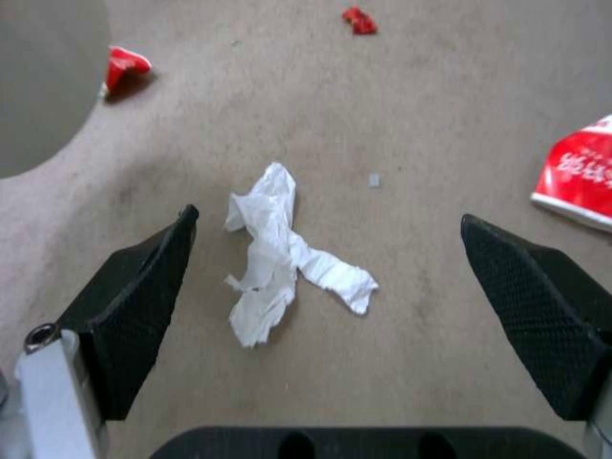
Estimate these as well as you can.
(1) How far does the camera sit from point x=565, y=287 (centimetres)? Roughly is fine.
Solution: Approximately 8 centimetres.
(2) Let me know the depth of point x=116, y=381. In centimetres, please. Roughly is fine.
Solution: Looks like 8 centimetres.
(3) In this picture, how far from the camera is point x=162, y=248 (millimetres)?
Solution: Depth: 96 millimetres.
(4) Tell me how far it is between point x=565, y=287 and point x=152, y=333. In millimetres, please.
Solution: Estimated: 113 millimetres.
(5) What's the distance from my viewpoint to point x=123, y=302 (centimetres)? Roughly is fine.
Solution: Looks like 8 centimetres.
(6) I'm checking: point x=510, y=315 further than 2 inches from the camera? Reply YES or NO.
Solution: YES.
